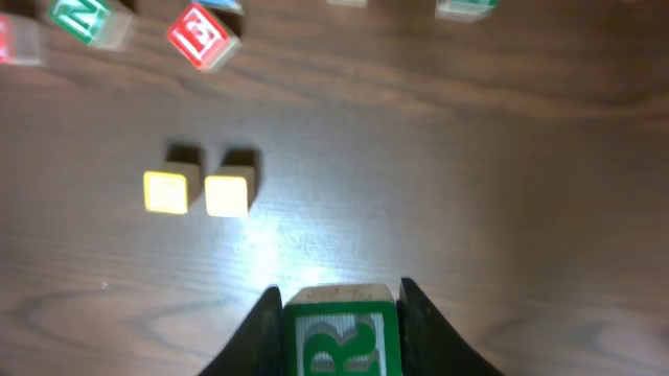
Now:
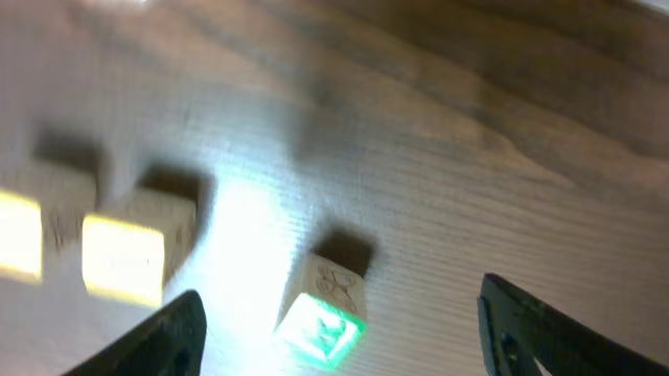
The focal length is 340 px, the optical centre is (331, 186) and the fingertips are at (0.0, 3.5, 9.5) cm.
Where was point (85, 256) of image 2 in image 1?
[207, 199]
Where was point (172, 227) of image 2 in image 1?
[247, 176]
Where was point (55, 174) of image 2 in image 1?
[180, 166]
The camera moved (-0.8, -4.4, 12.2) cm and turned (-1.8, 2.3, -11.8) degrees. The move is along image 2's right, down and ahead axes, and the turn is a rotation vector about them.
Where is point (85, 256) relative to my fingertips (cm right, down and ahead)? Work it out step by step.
In image 1: (207, 199)
Lens distortion: small
Corrected for the turn = (207, 199) rotated by (1.8, -2.3, 11.8) degrees = (192, 161)
Shift in x = 192 - 85 = 107 px
Pixels from centre = 192 - 331 = -139 px
Depth = (focal length * move right - pixels from centre * move ahead) / shift = (340 * (-0.8) - (-139) * 12.2) / 107 = (-272 - (-1695.8)) / 107 = 1423.8 / 107 = 13.3 cm
Right of the camera = (x - centre x) * depth / focal length = (85 - 331) * 13.3 / 340 = -9.6 cm
Down from the camera = (y - centre y) * depth / focal length = (256 - 186) * 13.3 / 340 = 2.7 cm
From the fingertips = (right, down, depth) - fingertips = (-9.6, 2.7, 13.3) - (0.0, 3.5, 9.5) = (-9.6, -0.8, 3.8) cm
Between the fingers? no
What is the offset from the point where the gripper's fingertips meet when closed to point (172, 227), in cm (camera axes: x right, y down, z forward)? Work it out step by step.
In image 1: (247, 176)
Lens distortion: small
Corrected for the turn = (247, 176) rotated by (1.8, -2.3, 11.8) degrees = (237, 147)
Shift in y = 147 - 227 = -80 px
Pixels from centre = 147 - 186 = -39 px
Depth = (focal length * move down - pixels from centre * move ahead) / shift = (340 * (-4.4) - (-39) * 12.2) / (-80) = (-1496 - (-475.8)) / (-80) = -1020.2 / (-80) = 12.8 cm
Right of the camera = (x - centre x) * depth / focal length = (172 - 331) * 12.8 / 340 = -6.0 cm
Down from the camera = (y - centre y) * depth / focal length = (227 - 186) * 12.8 / 340 = 1.5 cm
From the fingertips = (right, down, depth) - fingertips = (-6.0, 1.5, 12.8) - (0.0, 3.5, 9.5) = (-6.0, -2.0, 3.3) cm
Between the fingers? no
